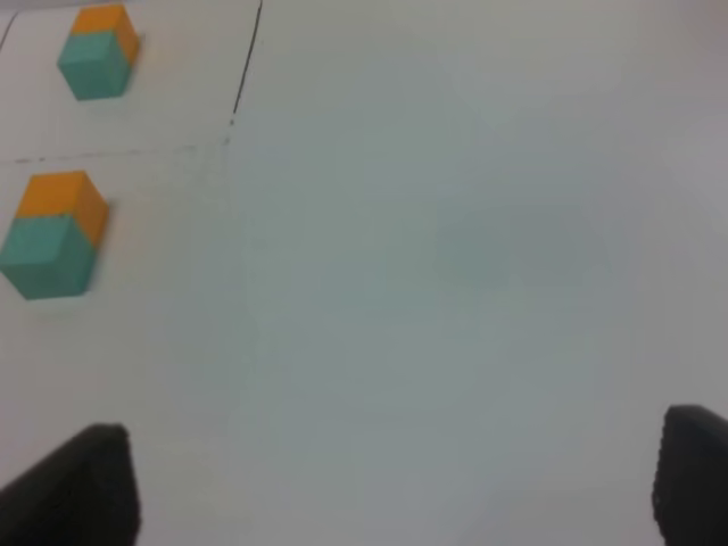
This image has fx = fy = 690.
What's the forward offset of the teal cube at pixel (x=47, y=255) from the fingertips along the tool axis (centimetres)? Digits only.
30.7

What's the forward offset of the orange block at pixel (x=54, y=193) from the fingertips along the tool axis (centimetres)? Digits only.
35.8

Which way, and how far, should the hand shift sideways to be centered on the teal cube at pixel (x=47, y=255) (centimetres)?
left by 18.9

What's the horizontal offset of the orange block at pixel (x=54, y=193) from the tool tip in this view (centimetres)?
left by 20.0

